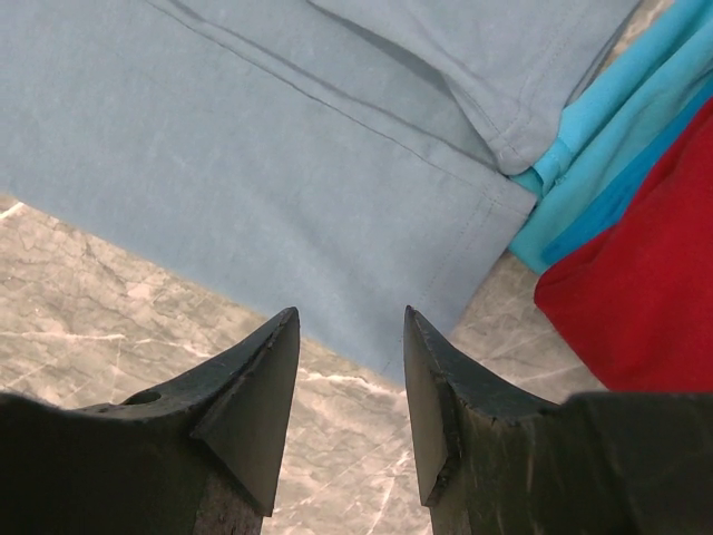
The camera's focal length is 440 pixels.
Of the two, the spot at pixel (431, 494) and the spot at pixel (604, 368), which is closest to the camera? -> The spot at pixel (431, 494).
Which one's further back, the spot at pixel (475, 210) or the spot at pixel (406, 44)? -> The spot at pixel (475, 210).
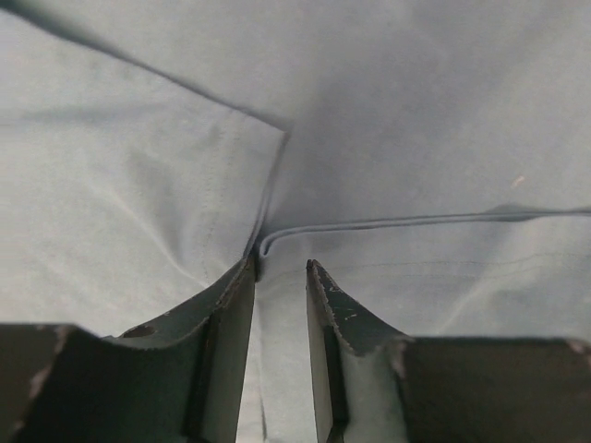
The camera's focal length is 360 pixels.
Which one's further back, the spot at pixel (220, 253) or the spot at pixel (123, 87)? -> The spot at pixel (220, 253).
